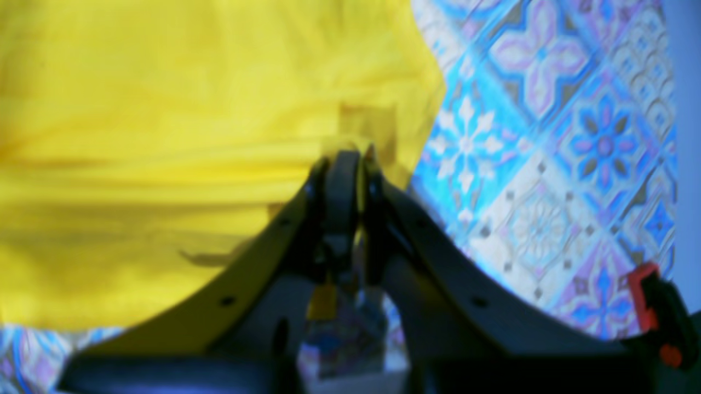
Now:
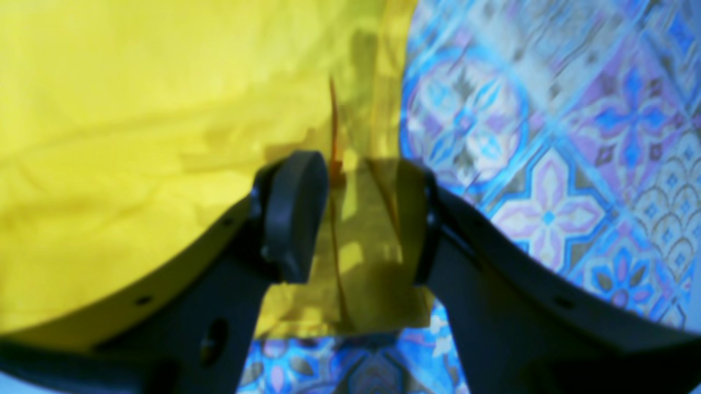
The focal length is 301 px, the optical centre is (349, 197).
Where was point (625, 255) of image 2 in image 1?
[610, 102]
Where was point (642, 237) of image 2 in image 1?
[624, 87]
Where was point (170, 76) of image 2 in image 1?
out of view
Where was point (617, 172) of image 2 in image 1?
[598, 25]
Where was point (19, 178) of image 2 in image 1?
out of view
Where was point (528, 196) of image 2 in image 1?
[523, 32]
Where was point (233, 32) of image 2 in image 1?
out of view
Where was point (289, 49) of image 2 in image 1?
out of view
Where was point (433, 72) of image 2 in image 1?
out of view
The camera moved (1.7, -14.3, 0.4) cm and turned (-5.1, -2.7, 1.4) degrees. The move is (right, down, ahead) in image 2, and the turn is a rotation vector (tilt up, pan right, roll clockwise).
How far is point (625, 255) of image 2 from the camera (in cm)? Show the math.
Same point in image 1: (610, 102)
Lens distortion: small
Corrected for the turn = (610, 102) rotated by (5.1, 2.7, -1.4) degrees = (643, 59)
Shift in y = 59 - 255 = -196 px
Pixels from centre = 59 - 197 = -138 px
Depth = (focal length * move down - pixels from centre * move ahead) / shift = (301 * (-14.3) - (-138) * 0.4) / (-196) = (-4304.3 - (-55.2)) / (-196) = -4249.1 / (-196) = 21.7 cm
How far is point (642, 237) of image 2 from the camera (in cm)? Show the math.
Same point in image 1: (624, 87)
Lens distortion: small
Corrected for the turn = (624, 87) rotated by (5.1, 2.7, -1.4) degrees = (660, 42)
Shift in y = 42 - 237 = -195 px
Pixels from centre = 42 - 197 = -155 px
Depth = (focal length * move down - pixels from centre * move ahead) / shift = (301 * (-14.3) - (-155) * 0.4) / (-195) = (-4304.3 - (-62)) / (-195) = -4242.3 / (-195) = 21.8 cm
